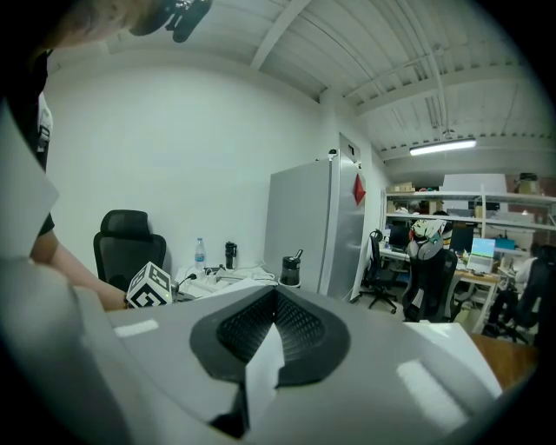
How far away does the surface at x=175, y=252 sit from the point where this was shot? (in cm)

Depth: 76.1 cm.

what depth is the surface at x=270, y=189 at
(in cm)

96.9 cm.

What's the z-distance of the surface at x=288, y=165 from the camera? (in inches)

45.8 in, roughly.

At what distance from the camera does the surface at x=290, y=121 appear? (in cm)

Roughly 114.2 cm from the viewpoint.

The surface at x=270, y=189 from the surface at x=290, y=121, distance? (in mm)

820 mm or so.

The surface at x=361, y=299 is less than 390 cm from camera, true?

Yes

